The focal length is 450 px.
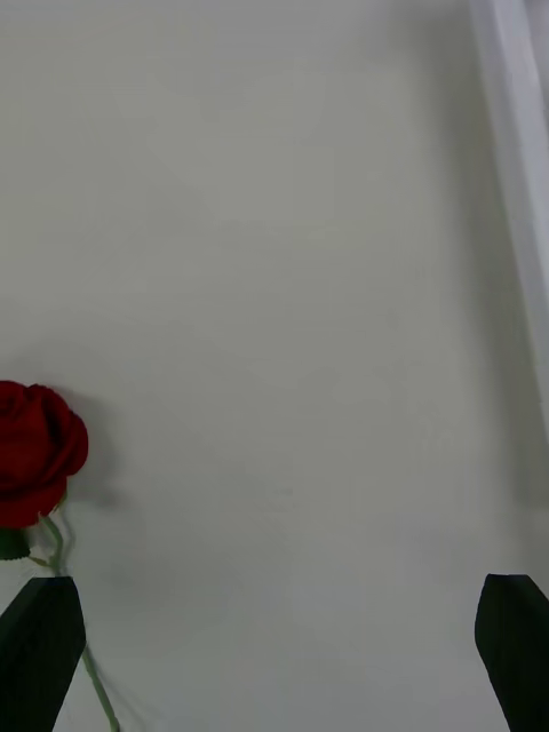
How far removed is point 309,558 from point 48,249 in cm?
27.4

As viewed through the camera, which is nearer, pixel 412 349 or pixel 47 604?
pixel 47 604

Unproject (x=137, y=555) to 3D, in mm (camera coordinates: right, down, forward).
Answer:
(-98, 141, 334)

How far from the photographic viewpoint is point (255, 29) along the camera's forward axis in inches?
9.81

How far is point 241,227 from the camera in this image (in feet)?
0.894

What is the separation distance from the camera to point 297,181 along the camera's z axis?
10.27 inches

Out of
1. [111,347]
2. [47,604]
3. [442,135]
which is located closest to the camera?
[47,604]

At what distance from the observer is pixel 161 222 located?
0.923ft

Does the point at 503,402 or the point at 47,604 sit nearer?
the point at 47,604

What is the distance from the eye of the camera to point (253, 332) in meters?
0.284

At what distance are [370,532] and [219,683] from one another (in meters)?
0.178

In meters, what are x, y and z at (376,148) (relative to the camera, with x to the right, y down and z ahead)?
(0.060, -0.122, 0.249)

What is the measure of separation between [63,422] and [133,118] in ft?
0.648

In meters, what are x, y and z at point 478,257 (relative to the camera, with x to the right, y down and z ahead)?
(0.117, -0.061, 0.250)

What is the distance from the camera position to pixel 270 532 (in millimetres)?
309

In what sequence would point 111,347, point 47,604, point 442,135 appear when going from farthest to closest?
point 111,347
point 442,135
point 47,604

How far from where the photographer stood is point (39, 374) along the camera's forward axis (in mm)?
321

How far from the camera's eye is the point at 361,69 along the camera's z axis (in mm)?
243

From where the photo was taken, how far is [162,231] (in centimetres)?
28.2

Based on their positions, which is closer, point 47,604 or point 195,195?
point 47,604

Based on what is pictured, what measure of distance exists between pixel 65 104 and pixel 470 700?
476 mm

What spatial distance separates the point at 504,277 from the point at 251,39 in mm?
196

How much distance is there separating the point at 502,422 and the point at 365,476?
88 millimetres
